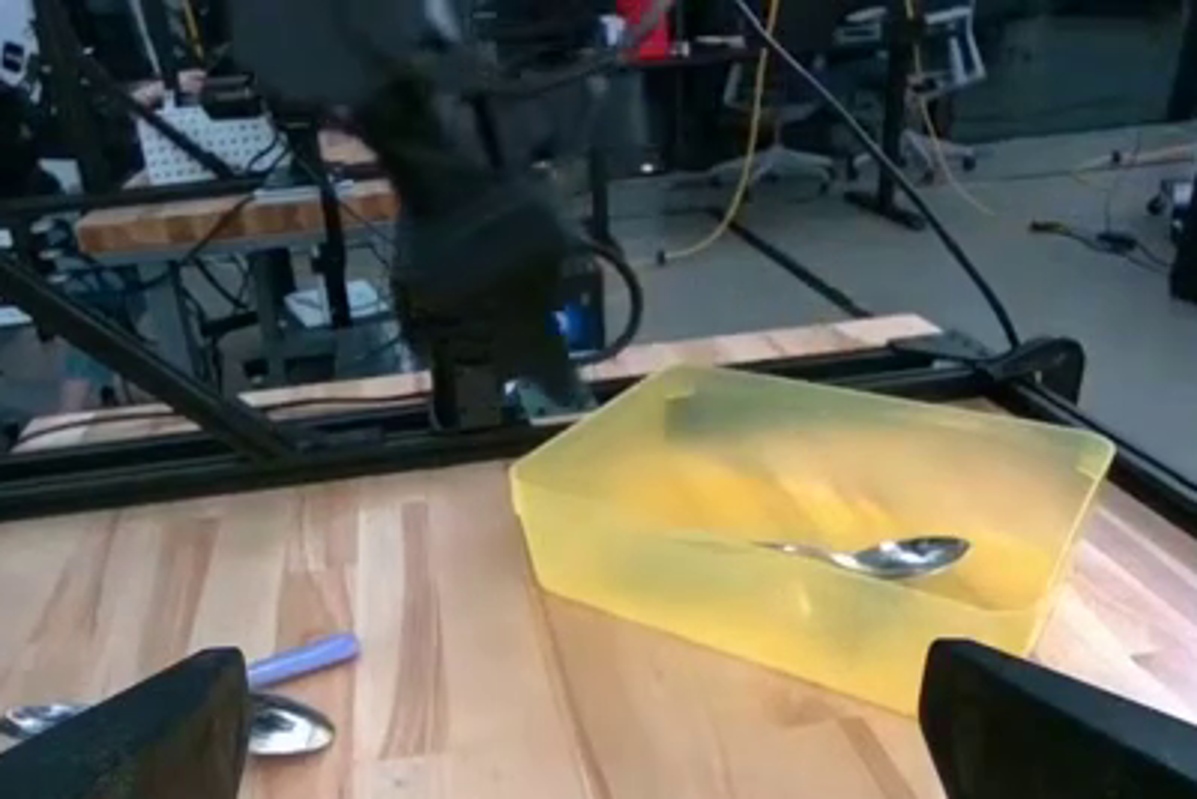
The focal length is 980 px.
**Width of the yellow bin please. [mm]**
280

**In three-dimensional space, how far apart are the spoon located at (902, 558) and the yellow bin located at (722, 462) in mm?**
151

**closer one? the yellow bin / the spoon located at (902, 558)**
spoon

